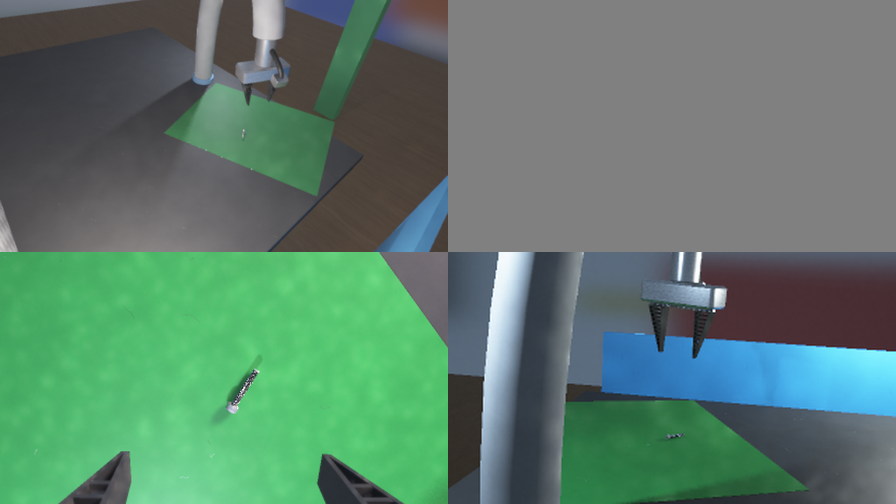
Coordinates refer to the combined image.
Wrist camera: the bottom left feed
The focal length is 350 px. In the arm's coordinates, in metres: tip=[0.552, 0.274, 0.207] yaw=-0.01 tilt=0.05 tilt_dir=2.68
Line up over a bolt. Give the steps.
Bolt: pixel (242, 391)
Going straight down, the gripper lands at: (220, 360)
Gap right in the picture ≈ 0.017 m
Gap up in the picture ≈ -0.021 m
Picture right, in the arm's axes = (cos(yaw), sin(yaw)) = (cos(-0.01), sin(-0.01)) = (1.000, -0.010)
Picture up, in the arm's axes = (-sin(yaw), cos(yaw)) = (0.010, 1.000)
Move = gap right × picture right + gap up × picture up = 0.017 × (1.000, -0.010) + (-0.021) × (0.010, 1.000) = (0.017, -0.021) m
New position = tip + move = (0.552, 0.274) + (0.017, -0.021) = (0.569, 0.253) m
Distance to move = √(0.017² + (-0.021)²) = 0.027 m
Lined up before moving (within 0.02 m)? 0.027 ≥ 0.02, so no
